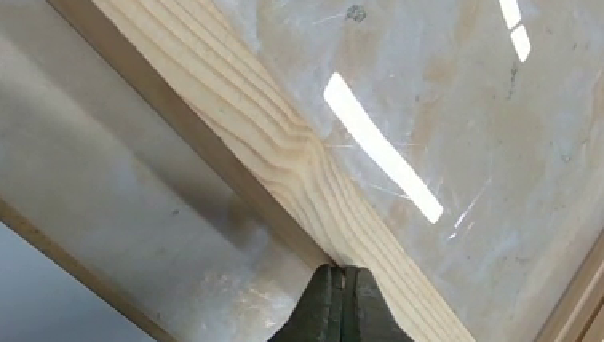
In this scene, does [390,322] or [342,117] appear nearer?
[390,322]

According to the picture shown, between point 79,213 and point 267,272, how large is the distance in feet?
0.162

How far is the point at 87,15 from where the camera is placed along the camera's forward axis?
0.350 feet

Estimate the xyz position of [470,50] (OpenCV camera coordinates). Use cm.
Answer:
(4.6, -3.3, 18.7)

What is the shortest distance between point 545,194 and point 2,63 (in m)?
0.183

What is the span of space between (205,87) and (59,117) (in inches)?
1.04

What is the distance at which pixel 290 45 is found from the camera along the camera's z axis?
0.483ft

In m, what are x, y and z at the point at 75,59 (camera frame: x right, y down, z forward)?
(-0.038, -0.019, 0.119)

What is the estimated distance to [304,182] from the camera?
0.133m

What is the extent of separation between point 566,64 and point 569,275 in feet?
0.296

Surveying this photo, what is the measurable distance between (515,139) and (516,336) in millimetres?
82

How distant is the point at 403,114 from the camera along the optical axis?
17.6 cm

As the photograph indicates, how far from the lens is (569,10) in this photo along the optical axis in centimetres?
21.4

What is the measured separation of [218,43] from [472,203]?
118 mm

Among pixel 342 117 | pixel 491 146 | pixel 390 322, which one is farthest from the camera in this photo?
pixel 491 146

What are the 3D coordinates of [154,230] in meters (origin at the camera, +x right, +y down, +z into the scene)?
(-0.029, 0.012, 0.138)

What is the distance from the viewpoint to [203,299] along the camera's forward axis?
0.493 ft

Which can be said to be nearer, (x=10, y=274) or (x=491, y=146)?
(x=10, y=274)

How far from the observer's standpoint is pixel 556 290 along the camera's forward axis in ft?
0.860

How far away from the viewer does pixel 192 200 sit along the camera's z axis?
0.142 m

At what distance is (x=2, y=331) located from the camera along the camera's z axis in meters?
0.118

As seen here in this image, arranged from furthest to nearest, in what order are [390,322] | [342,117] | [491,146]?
[491,146]
[342,117]
[390,322]
